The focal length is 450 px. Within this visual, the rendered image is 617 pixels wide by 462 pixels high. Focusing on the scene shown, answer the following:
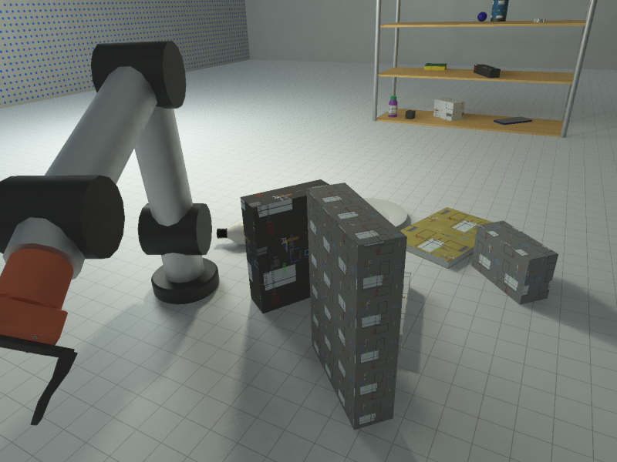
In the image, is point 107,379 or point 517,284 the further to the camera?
point 517,284

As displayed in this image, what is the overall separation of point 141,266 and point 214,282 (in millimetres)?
218

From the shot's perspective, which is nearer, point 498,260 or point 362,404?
point 362,404

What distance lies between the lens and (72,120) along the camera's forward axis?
7.951 feet

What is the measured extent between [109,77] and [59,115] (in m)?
2.223

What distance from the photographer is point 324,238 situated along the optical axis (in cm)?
59.6

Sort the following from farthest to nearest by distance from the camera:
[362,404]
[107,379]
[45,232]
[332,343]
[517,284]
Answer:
[517,284] → [107,379] → [332,343] → [362,404] → [45,232]

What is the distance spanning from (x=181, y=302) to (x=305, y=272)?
250 millimetres

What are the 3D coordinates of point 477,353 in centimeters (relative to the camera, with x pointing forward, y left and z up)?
(74.0, -27.8, -20.2)

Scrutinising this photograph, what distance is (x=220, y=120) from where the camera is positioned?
2.315m

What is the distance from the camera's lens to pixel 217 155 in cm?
176.5

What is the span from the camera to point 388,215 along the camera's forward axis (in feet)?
3.995

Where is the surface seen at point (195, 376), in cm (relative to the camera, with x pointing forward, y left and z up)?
(71.1, 17.9, -23.2)

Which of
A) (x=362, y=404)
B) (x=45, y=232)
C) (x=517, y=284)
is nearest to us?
(x=45, y=232)

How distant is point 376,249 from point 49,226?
36.2 cm

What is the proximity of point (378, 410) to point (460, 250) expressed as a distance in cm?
50.8

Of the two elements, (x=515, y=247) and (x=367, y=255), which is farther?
(x=515, y=247)

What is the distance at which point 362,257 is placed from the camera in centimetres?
49.1

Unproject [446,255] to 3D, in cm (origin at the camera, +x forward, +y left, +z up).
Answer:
(99.1, -30.4, -5.4)

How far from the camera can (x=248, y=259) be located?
2.771 ft

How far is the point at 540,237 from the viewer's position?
1087 millimetres

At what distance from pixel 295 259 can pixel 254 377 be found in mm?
230

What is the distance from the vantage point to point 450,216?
45.89 inches
